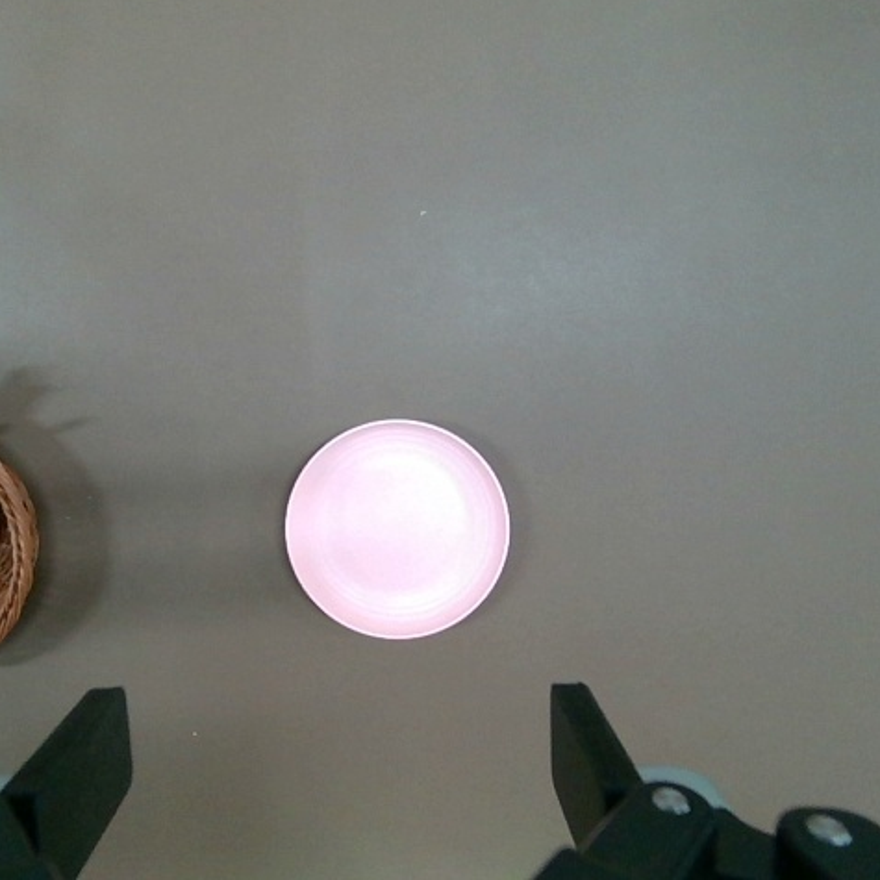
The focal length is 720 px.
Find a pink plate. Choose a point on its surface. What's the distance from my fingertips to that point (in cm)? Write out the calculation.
Where the fingertips would meet: pixel (340, 699), depth ≈ 16.4 cm
Pink plate: pixel (395, 528), depth ≈ 64.3 cm
Ahead = object depth − fingertip depth = 64.3 − 16.4 = 47.9 cm
Right of the fingertips ≈ 1.8 cm
Down from the fingertips ≈ 2.2 cm
Distance = √(ahead² + right² + down²) = √(47.9² + 1.8² + 2.2²) = 48.0 cm
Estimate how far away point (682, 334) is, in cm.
62.7
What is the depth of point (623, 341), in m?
0.629
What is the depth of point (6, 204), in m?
0.631
